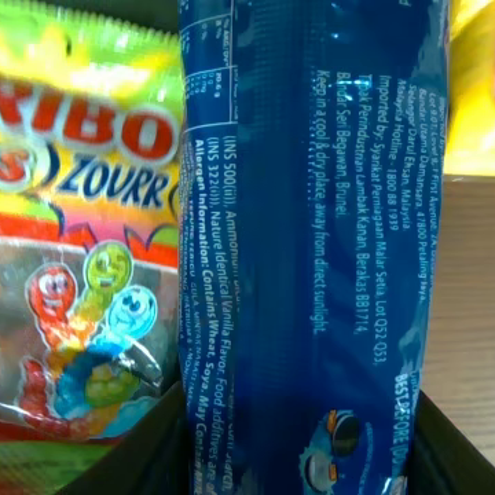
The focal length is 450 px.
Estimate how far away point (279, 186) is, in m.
0.06
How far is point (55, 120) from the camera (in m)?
0.15
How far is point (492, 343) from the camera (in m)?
0.23
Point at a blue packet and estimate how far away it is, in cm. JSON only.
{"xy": [316, 136], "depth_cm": 6.3}
